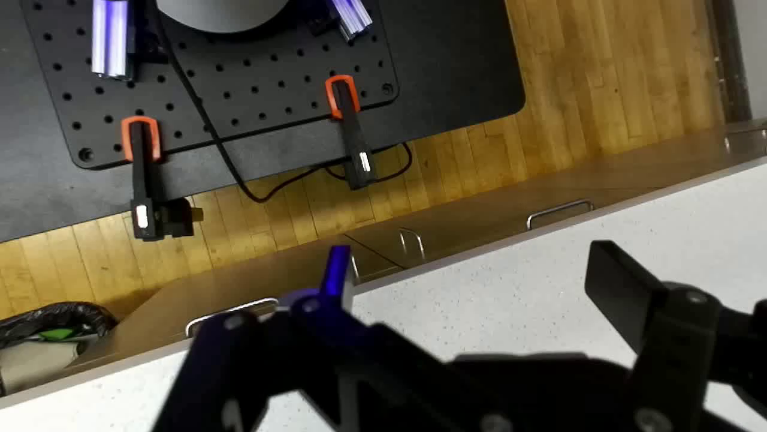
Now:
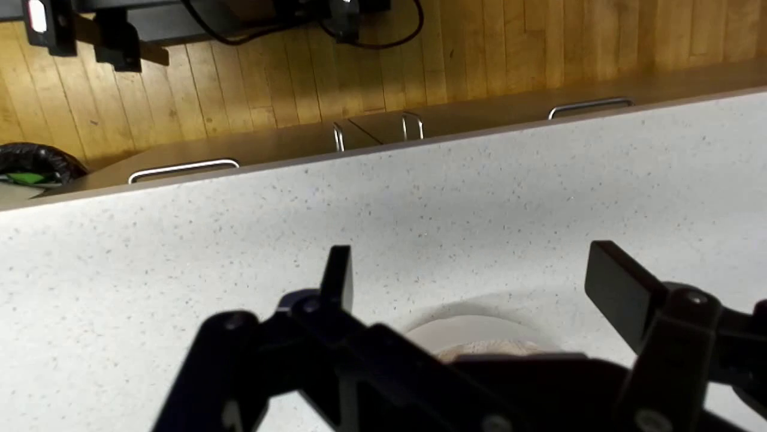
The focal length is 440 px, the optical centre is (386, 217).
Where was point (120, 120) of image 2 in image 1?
[129, 263]
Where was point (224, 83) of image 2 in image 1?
[225, 216]
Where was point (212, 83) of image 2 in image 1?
[214, 217]
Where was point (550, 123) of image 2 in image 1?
[532, 235]
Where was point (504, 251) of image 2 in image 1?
[516, 345]
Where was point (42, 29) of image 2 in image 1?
[144, 225]
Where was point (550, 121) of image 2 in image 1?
[531, 232]
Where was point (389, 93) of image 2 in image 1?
[376, 204]
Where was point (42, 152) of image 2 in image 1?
[79, 309]
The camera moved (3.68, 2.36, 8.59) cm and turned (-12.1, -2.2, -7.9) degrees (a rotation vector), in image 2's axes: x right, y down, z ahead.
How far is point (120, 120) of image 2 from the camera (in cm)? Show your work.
Same point in image 1: (129, 263)
Lens distortion: small
With the camera's turn undone = (129, 263) rotated by (12.1, 2.2, 7.9) degrees = (152, 136)
Parallax in x = 152 - 120 = 32 px
Pixels from centre = 152 - 386 = -234 px
Depth = (focal length * move right - pixels from centre * move ahead) / parallax = (440 * 3.68 - (-234) * 8.59) / 32 = (1619.2 - (-2010.06)) / 32 = 3629.26 / 32 = 113.4 cm
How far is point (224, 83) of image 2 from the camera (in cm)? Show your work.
Same point in image 1: (225, 216)
Lens distortion: small
With the camera's turn undone = (225, 216) rotated by (12.1, 2.2, 7.9) degrees = (248, 101)
Parallax in x = 248 - 224 = 24 px
Pixels from centre = 248 - 386 = -138 px
Depth = (focal length * move right - pixels from centre * move ahead) / parallax = (440 * 3.68 - (-138) * 8.59) / 24 = (1619.2 - (-1185.42)) / 24 = 2804.62 / 24 = 116.9 cm
